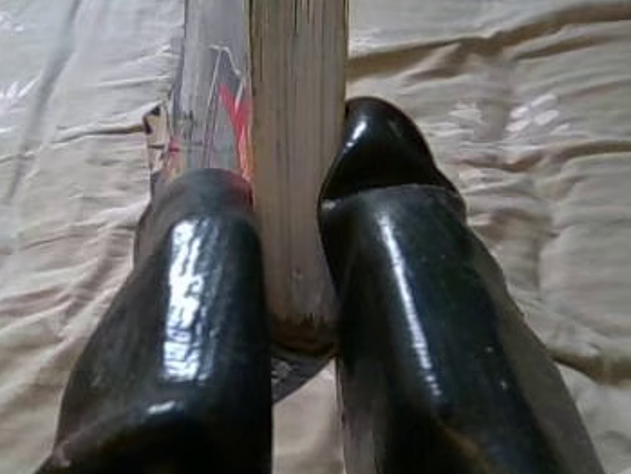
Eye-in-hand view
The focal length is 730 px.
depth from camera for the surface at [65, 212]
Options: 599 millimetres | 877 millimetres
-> 599 millimetres
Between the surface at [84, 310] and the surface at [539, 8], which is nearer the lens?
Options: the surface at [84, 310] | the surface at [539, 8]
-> the surface at [84, 310]
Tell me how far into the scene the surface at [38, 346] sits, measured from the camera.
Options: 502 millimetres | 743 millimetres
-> 502 millimetres
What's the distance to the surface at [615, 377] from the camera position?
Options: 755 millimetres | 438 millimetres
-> 438 millimetres
